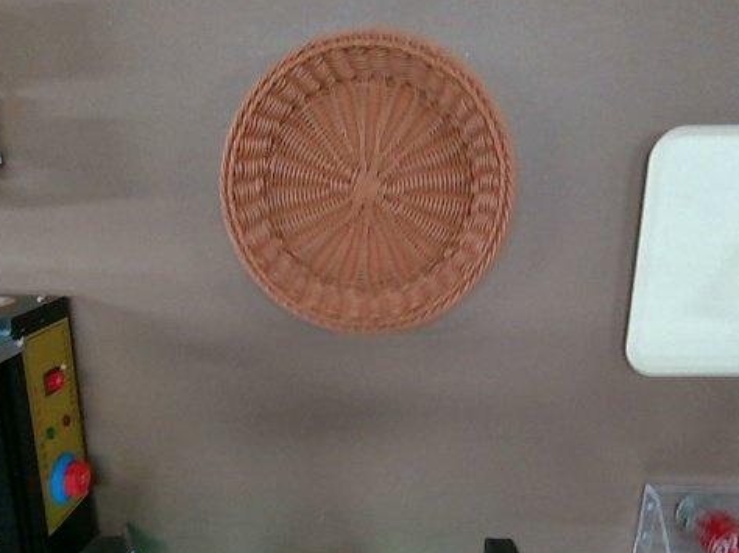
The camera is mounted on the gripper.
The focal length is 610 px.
the round reddish-brown basket est. width (cm):
29.0
measured depth of the round reddish-brown basket (cm):
63.7
